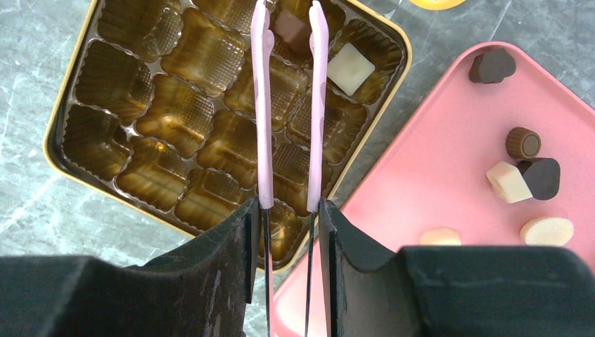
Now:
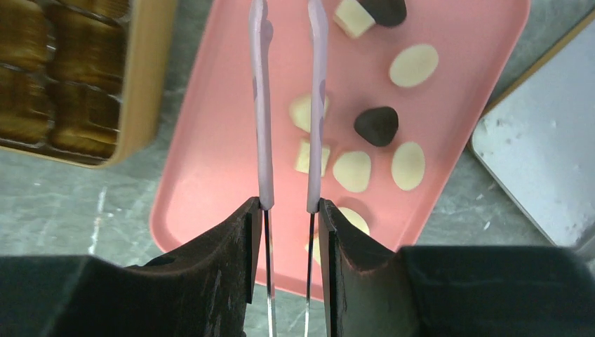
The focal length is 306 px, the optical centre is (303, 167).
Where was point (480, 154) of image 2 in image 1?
hidden
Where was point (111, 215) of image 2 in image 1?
hidden
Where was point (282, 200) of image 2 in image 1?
hidden
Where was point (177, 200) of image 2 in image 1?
[295, 287]
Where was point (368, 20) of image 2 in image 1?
[526, 194]
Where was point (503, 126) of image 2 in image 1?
out of view
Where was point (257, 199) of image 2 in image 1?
on the gripper
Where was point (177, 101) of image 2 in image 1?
hidden
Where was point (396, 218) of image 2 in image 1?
out of view
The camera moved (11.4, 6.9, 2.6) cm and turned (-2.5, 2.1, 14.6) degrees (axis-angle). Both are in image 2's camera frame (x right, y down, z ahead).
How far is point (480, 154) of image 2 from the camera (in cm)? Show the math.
Same point in image 1: hidden, so can't triangulate
Depth by eye ≈ 26.6 cm
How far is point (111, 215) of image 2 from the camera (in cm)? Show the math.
Same point in image 1: hidden, so can't triangulate
Depth by eye ≈ 25.4 cm
